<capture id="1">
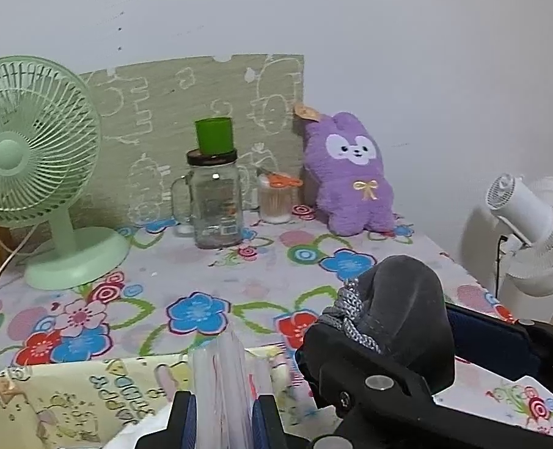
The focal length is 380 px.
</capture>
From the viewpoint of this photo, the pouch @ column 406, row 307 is 124 mm away.
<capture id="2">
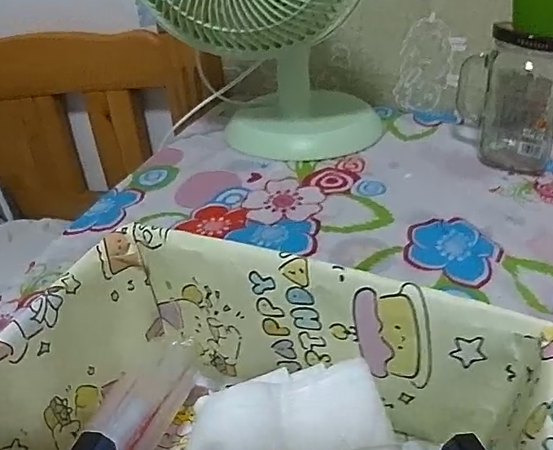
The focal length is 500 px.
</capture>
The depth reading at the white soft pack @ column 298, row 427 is 164 mm.
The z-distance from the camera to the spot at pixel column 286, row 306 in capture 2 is 202 mm.
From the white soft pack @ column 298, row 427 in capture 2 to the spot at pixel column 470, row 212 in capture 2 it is 295 mm.
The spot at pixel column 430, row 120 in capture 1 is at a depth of 739 mm.
